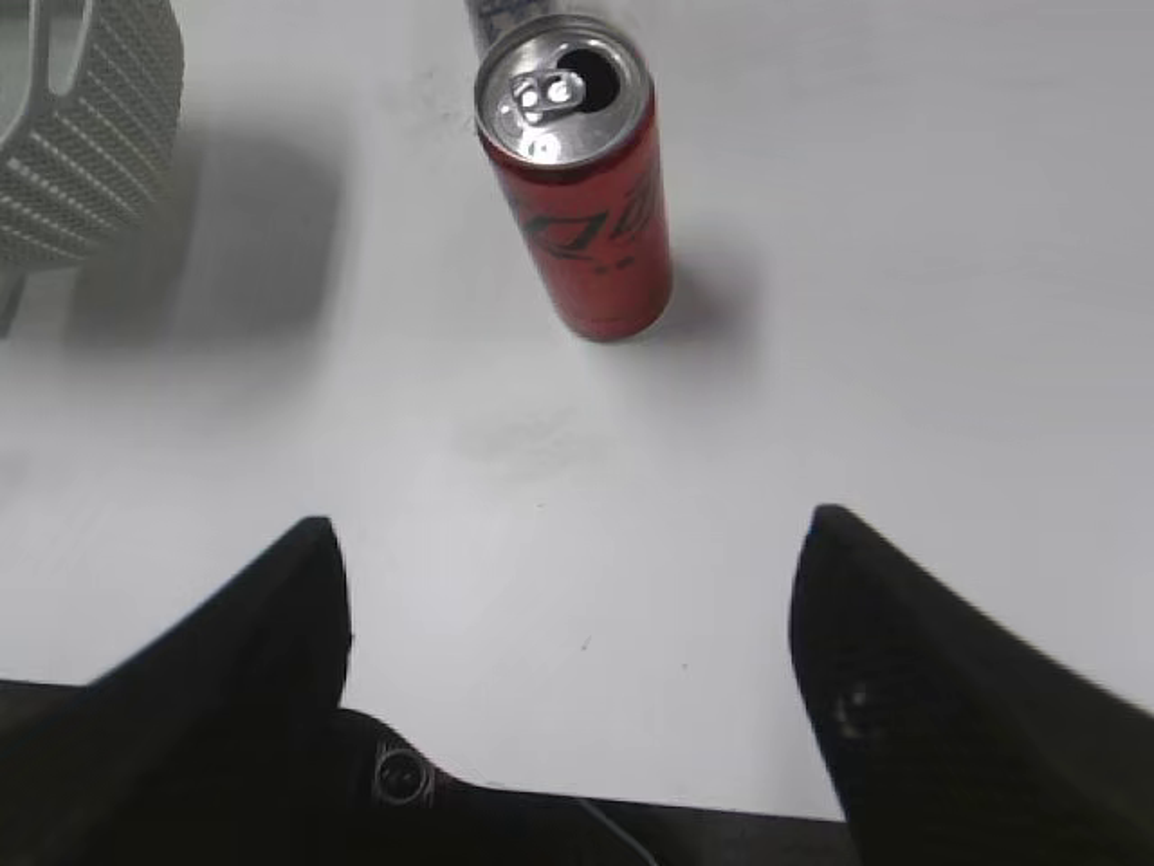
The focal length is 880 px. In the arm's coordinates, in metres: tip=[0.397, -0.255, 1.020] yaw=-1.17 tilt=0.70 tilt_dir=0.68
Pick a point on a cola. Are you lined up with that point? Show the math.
Cola: pixel (581, 175)
Where the gripper would land if it went straight down: (697, 603)
Gap right in the picture ≈ -0.017 m
Gap up in the picture ≈ 0.116 m
Picture right, in the arm's axes = (cos(yaw), sin(yaw)) = (cos(-1.17), sin(-1.17)) = (0.390, -0.921)
Picture up, in the arm's axes = (-sin(yaw), cos(yaw)) = (0.921, 0.390)
Move = gap right * picture right + gap up * picture up = -0.017 * (0.390, -0.921) + 0.116 * (0.921, 0.390) = (0.100, 0.061) m
Target = tip + move = (0.397, -0.255) + (0.100, 0.061) = (0.497, -0.194) m
Distance to move = sqrt(0.100^2 + 0.061^2) = 0.117 m
Lined up (within 0.02 m)? 0.117 >= 0.02, so no
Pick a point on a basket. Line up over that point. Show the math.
Basket: pixel (83, 125)
Where the gripper would land if it went straight down: (697, 603)
Gap right in the picture ≈ -0.182 m
Gap up in the picture ≈ 0.154 m
Picture right, in the arm's axes = (cos(yaw), sin(yaw)) = (cos(-1.17), sin(-1.17)) = (0.390, -0.921)
Picture up, in the arm's axes = (-sin(yaw), cos(yaw)) = (0.921, 0.390)
Move = gap right * picture right + gap up * picture up = -0.182 * (0.390, -0.921) + 0.154 * (0.921, 0.390) = (0.071, 0.228) m
Target = tip + move = (0.397, -0.255) + (0.071, 0.228) = (0.468, -0.027) m
Distance to move = sqrt(0.071^2 + 0.228^2) = 0.239 m
Lined up to begin with (within 0.02 m)? 0.239 >= 0.02, so no
